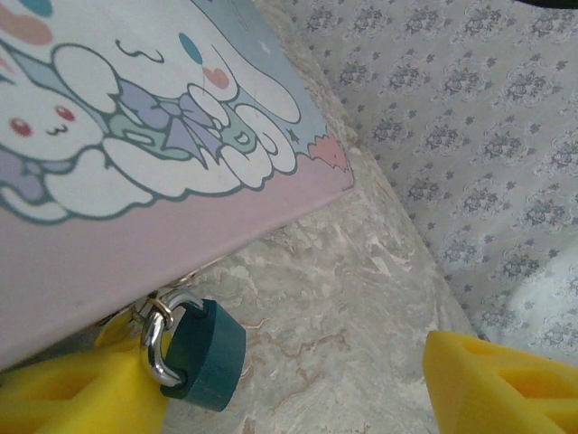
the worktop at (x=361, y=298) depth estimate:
0.268 m
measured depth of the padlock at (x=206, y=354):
0.082 m
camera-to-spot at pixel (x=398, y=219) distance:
0.484 m
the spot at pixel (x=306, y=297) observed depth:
0.209 m
